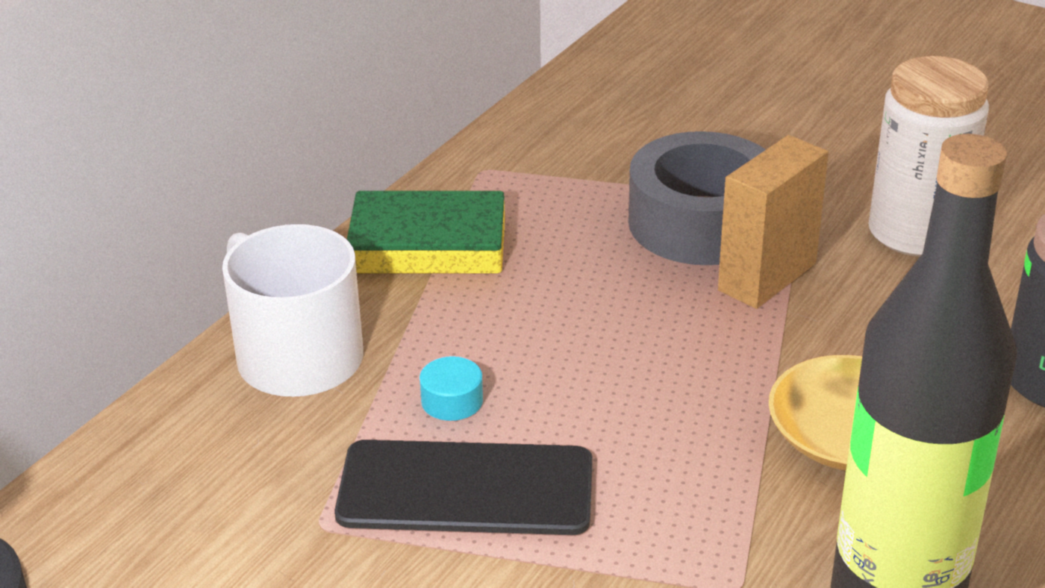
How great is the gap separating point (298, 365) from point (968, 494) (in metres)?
0.450

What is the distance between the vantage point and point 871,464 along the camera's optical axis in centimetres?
86.4

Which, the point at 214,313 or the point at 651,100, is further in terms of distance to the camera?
the point at 214,313

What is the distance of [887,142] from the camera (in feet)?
3.901

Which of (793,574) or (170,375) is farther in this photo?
(170,375)

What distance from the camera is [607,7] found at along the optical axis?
3.208 m

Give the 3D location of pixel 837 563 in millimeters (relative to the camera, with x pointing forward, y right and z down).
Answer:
(933, 179, 153)

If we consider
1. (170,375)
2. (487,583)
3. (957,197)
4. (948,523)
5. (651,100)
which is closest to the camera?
(957,197)

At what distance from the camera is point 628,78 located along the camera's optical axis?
145.1 centimetres

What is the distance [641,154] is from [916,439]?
46.9cm

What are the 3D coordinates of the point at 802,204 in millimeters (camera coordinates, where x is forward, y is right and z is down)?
(1162, 198, -63)

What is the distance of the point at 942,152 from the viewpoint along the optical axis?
0.774 meters

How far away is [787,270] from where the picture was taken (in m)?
1.185

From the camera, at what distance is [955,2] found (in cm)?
156.1

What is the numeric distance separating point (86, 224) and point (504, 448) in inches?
19.47

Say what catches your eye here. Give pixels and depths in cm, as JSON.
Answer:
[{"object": "jar", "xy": [915, 142], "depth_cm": 116.6}]

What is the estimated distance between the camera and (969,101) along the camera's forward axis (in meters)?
1.147

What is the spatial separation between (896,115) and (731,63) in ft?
1.054
